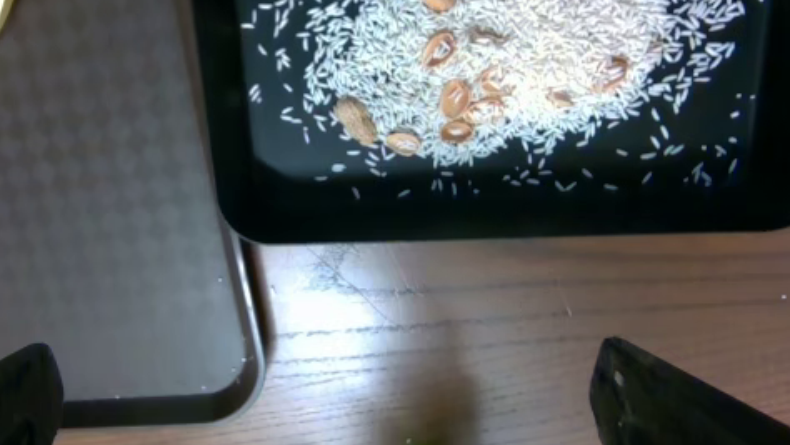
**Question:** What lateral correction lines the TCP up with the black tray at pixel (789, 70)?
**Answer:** Estimate: 21.4 cm right.

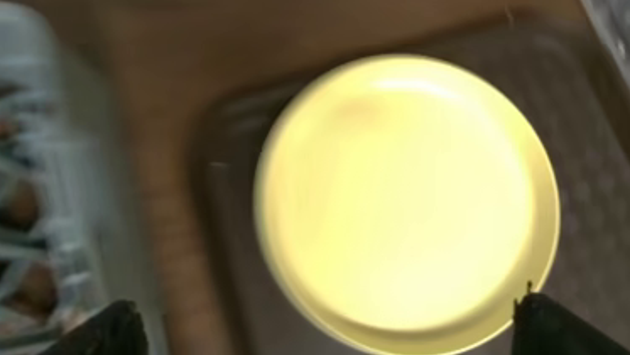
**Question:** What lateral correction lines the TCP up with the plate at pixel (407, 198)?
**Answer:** Estimate: 5.6 cm right.

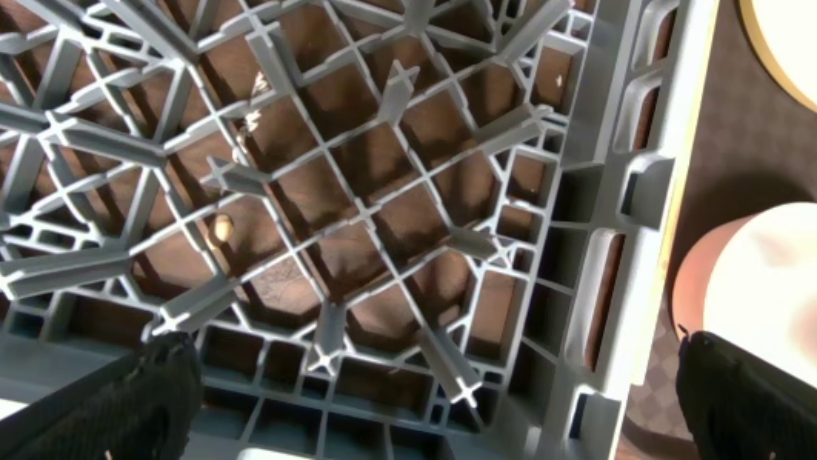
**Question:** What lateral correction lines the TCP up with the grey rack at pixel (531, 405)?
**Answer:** Estimate: 4.8 cm right.

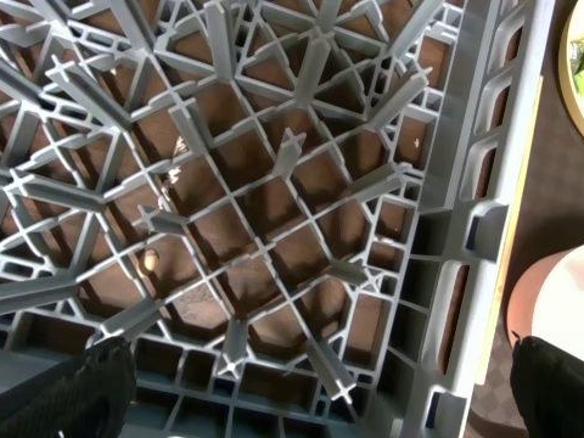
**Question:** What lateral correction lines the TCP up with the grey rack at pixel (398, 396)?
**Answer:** Estimate: 5.0 cm right.

